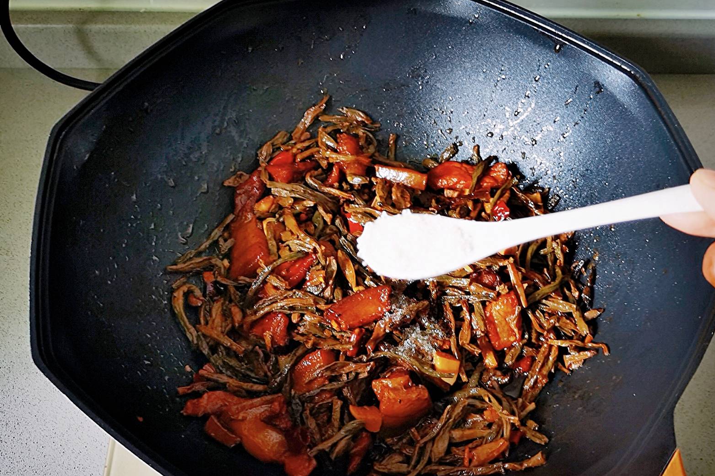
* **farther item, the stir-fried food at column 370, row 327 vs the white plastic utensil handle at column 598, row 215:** The stir-fried food
